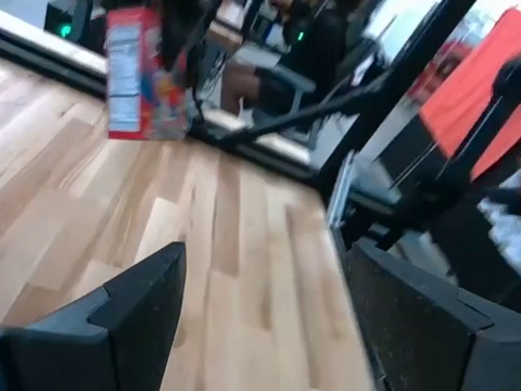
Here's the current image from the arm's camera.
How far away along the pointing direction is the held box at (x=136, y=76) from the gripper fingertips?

approximately 24.9 cm

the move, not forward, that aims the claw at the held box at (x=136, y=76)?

10.9 cm left / 5.1 cm up

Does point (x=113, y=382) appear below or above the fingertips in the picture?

below

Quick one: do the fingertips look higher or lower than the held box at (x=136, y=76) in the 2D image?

lower

